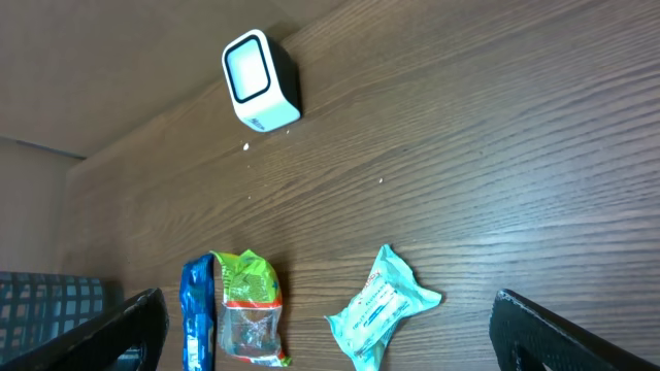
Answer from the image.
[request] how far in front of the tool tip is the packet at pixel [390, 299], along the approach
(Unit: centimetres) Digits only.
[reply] 18.9
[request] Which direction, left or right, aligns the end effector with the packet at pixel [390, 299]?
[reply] right
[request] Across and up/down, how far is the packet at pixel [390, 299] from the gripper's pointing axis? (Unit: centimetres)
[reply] right by 6.3 and down by 17.7
